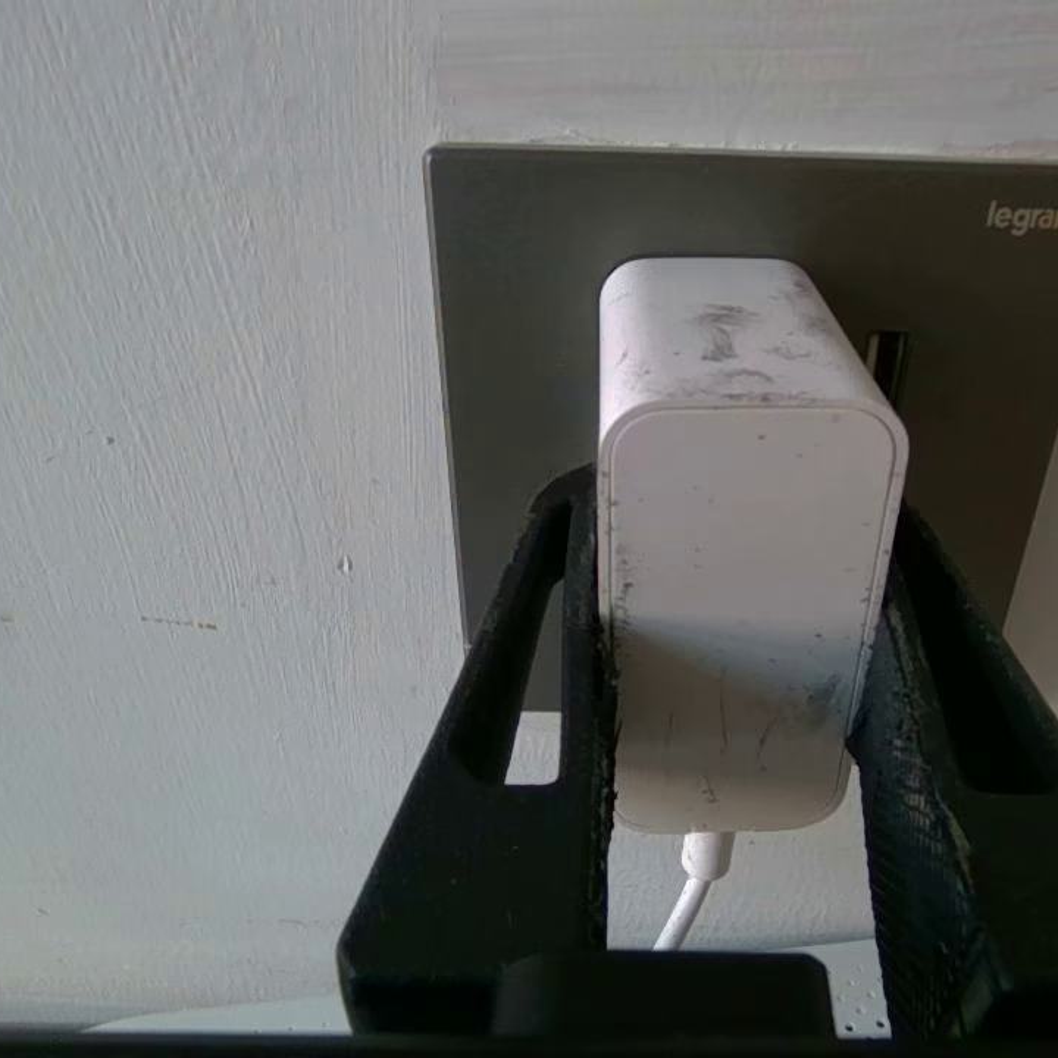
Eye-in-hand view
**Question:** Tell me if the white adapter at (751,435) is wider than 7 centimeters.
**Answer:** nope

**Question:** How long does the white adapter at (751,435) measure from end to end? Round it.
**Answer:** close to 7 centimeters

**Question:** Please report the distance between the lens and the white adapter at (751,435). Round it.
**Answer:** Depth: 9 centimeters.

